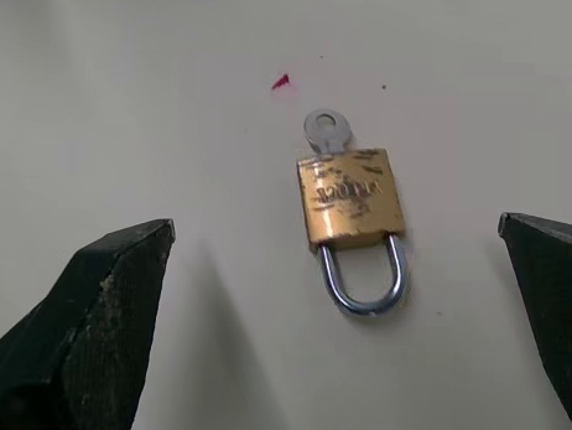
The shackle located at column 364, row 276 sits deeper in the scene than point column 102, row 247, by 3.7cm.
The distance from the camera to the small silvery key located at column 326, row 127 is 13.1cm.
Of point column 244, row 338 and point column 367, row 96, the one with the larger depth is point column 367, row 96.
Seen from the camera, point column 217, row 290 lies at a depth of 11.6cm.
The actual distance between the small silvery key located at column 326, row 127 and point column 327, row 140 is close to 0.5cm.
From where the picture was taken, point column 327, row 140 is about 12.7cm away.
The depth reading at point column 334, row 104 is 13.4cm.
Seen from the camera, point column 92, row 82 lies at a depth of 14.4cm.
